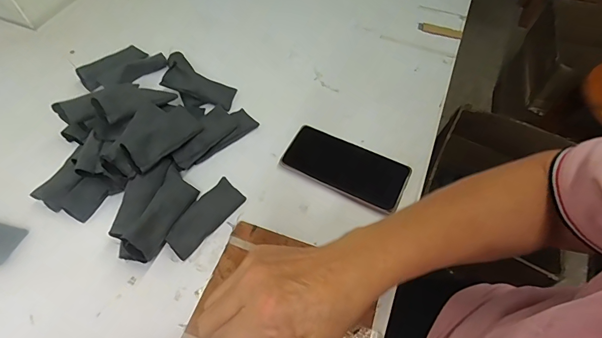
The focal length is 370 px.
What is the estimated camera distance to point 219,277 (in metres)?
0.410

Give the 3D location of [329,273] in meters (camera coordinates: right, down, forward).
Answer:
(0.018, 0.064, 0.233)

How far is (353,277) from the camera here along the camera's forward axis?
0.776 feet

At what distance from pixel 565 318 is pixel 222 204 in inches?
13.65

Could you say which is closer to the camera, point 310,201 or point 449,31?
point 310,201

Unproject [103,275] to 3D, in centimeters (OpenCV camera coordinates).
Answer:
(-22.1, 11.9, 42.1)

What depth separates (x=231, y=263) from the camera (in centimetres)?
42.0

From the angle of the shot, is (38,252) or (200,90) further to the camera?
(200,90)

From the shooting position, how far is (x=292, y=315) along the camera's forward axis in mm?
209

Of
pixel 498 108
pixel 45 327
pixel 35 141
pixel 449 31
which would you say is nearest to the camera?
pixel 45 327

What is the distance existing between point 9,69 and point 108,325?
19.96 inches

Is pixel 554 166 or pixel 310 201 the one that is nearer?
pixel 554 166

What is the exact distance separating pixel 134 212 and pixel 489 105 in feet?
4.988

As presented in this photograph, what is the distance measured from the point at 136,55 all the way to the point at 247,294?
1.696 ft

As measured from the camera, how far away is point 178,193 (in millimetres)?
443

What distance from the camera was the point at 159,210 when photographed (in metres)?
0.415

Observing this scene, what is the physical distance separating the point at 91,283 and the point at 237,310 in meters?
0.283

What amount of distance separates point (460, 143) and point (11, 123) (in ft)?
3.258

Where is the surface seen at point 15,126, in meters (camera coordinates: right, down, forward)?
(-0.425, -0.064, 0.550)

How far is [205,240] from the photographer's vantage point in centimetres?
44.4

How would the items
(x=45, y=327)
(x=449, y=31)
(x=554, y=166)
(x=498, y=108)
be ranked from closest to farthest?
1. (x=554, y=166)
2. (x=45, y=327)
3. (x=449, y=31)
4. (x=498, y=108)

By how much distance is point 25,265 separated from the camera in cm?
42.6

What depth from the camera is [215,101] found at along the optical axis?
0.543 meters
